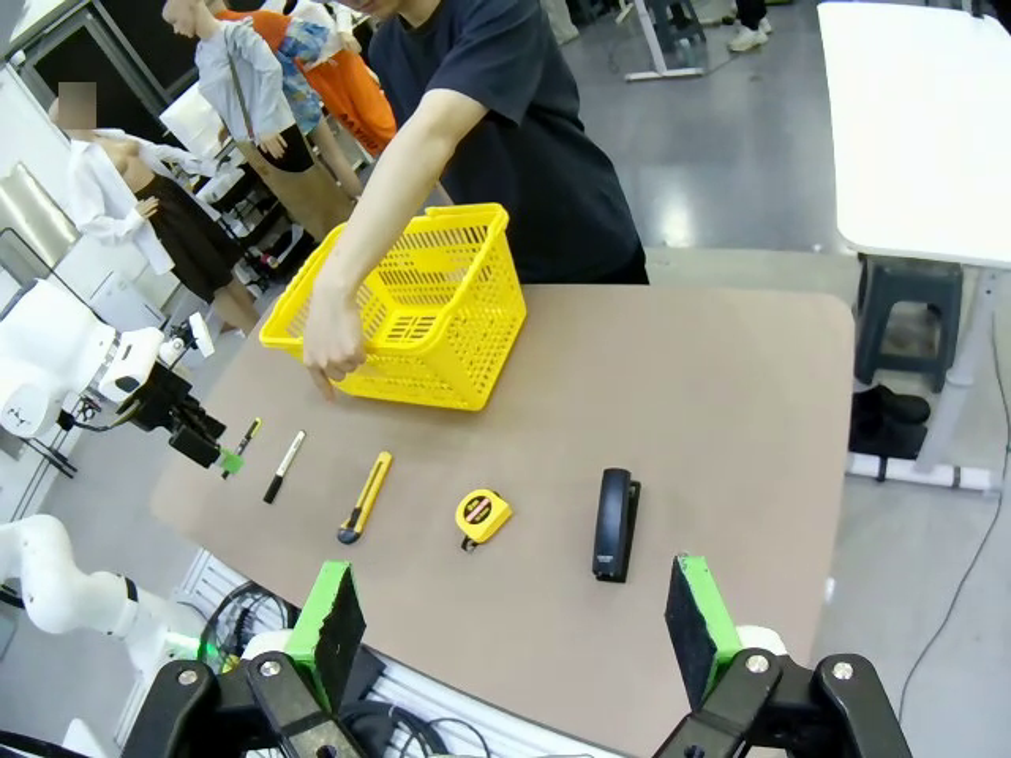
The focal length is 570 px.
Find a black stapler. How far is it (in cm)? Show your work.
Position in the image: (615, 523)
Edges: (607, 582), (623, 469)
Size in pixels = sqrt((623 - 607)**2 + (582 - 469)**2) = 114 px
Actual size ~ 12.0 cm
Distance from the camera = focal length * actual size / size in pixels = 570 * 12.0 / 114 = 60.0 cm
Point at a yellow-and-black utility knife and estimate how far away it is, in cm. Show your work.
Position in the image: (365, 498)
Edges: (344, 543), (391, 455)
Size in pixels = sqrt((391 - 344)**2 + (543 - 455)**2) = 100 px
Actual size ~ 14.2 cm
Distance from the camera = focal length * actual size / size in pixels = 570 * 14.2 / 100 = 80.9 cm
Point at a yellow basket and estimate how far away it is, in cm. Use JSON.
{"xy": [414, 308], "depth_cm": 99.3}
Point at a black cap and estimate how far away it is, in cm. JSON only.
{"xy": [274, 490], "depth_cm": 87.5}
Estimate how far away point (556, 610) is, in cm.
59.0
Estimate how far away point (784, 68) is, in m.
2.648
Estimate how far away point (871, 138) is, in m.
0.822
